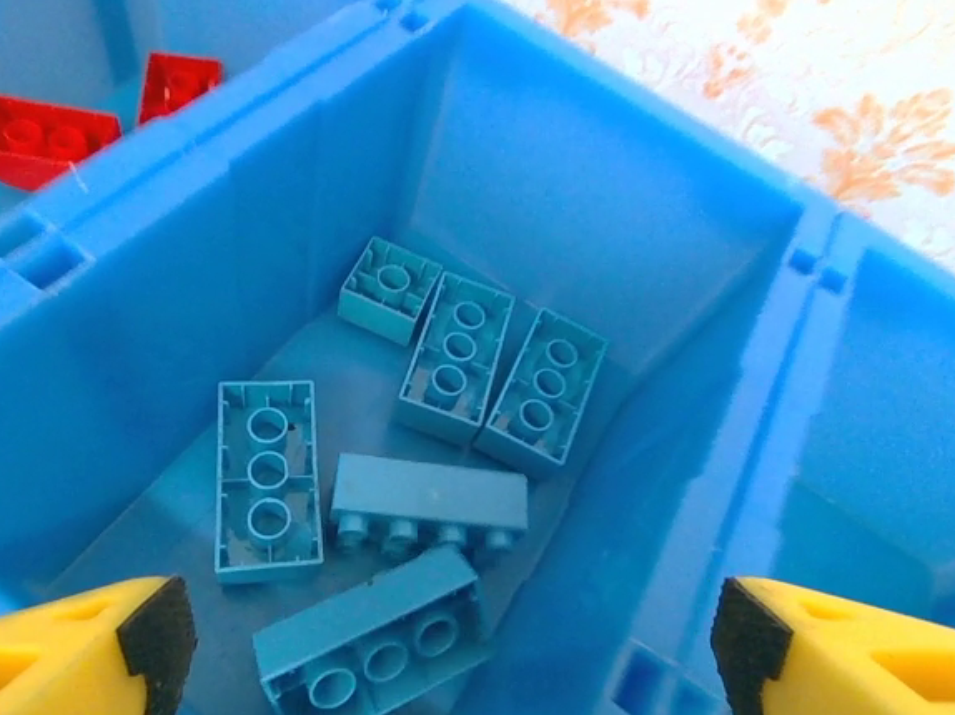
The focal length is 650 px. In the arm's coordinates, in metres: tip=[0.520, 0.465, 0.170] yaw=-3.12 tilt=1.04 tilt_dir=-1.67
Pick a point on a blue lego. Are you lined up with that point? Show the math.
Blue lego: pixel (383, 642)
Where the gripper would land, going straight down: (369, 693)
Error right in the image ≈ 0.001 m
Error up in the image ≈ 0.011 m
Image right, in the arm's axes = (cos(yaw), sin(yaw)) = (cos(-3.12), sin(-3.12)) = (-1.000, -0.022)
Image up, in the arm's axes = (-sin(yaw), cos(yaw)) = (0.022, -1.000)
Move = error right * image right + error up * image up = 0.001 * (-1.000, -0.022) + 0.011 * (0.022, -1.000) = (-0.001, -0.011) m
Goal = tip + move = (0.520, 0.465) + (-0.001, -0.011) = (0.519, 0.454) m
Distance to move = sqrt((-0.001)^2 + (-0.011)^2) = 0.011 m
Lined up (within 0.02 m)? 0.011 < 0.02, so yes
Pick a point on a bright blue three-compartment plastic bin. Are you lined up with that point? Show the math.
Bright blue three-compartment plastic bin: pixel (779, 428)
Where the gripper would land, going straight down: (369, 693)
Error right in the image ≈ 0.086 m
Error up in the image ≈ 0.051 m
Image right, in the arm's axes = (cos(yaw), sin(yaw)) = (cos(-3.12), sin(-3.12)) = (-1.000, -0.022)
Image up, in the arm's axes = (-sin(yaw), cos(yaw)) = (0.022, -1.000)
Move = error right * image right + error up * image up = 0.086 * (-1.000, -0.022) + 0.051 * (0.022, -1.000) = (-0.085, -0.053) m
Goal = tip + move = (0.520, 0.465) + (-0.085, -0.053) = (0.435, 0.412) m
Distance to move = sqrt((-0.085)^2 + (-0.053)^2) = 0.100 m
Lined up (within 0.02 m)? 0.100 >= 0.02, so no
